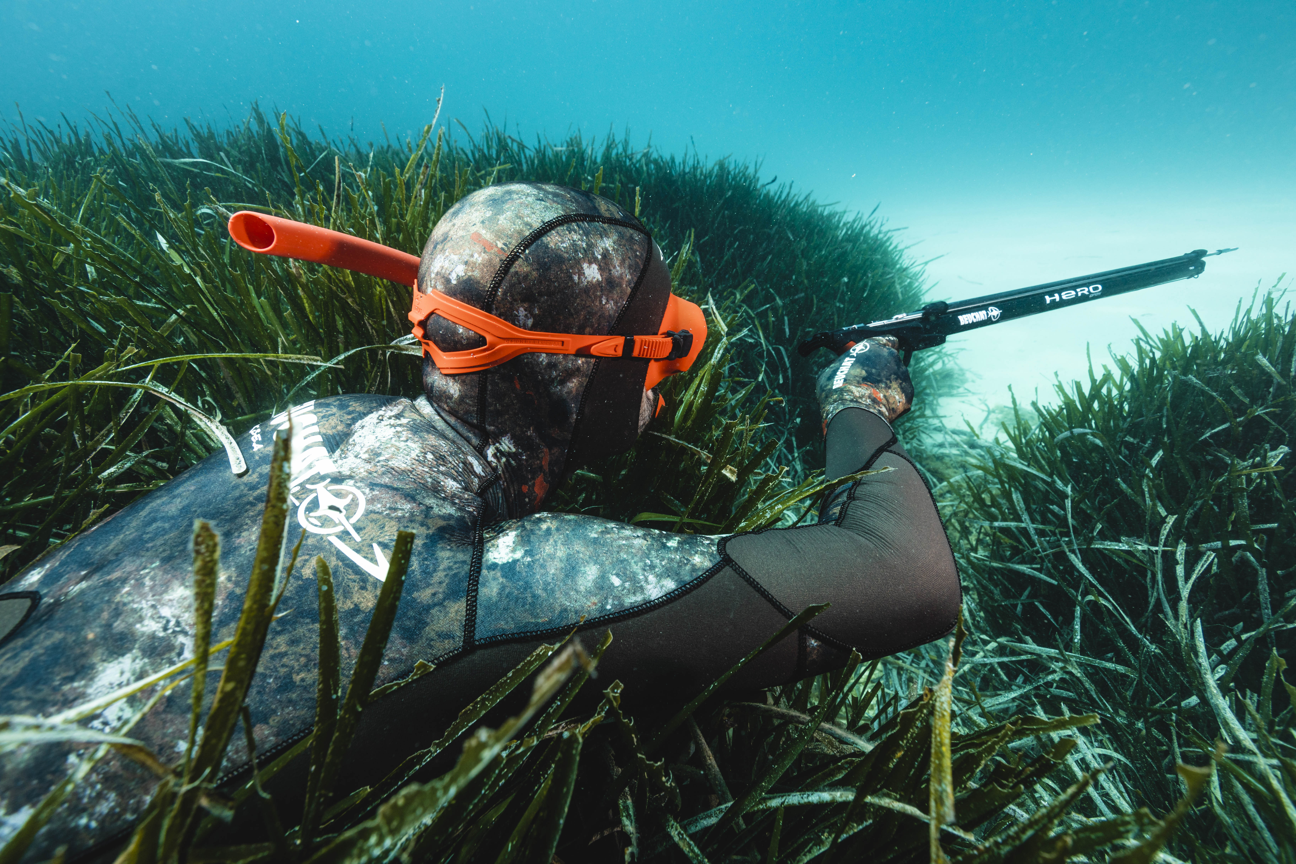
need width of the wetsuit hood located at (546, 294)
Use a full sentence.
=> The true width of the wetsuit hood located at (546, 294) is 8.8 inches.
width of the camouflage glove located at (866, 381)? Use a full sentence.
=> A grasp on the camouflage glove located at (866, 381) requires a jaw opening of about 4.2 inches.
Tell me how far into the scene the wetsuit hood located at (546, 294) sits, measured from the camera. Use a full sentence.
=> Looking through the camera, the wetsuit hood located at (546, 294) is about 14.5 inches away.
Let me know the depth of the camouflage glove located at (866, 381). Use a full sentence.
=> The depth of the camouflage glove located at (866, 381) is 23.8 inches.
